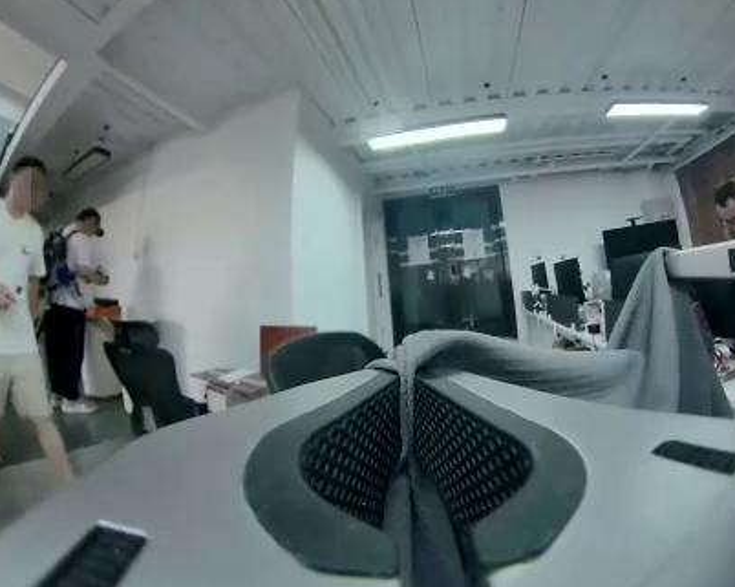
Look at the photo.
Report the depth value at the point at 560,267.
207 cm

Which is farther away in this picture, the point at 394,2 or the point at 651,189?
The point at 651,189

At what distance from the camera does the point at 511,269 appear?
384 cm

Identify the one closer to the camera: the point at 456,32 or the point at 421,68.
The point at 456,32

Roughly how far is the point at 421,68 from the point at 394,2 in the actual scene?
68 cm

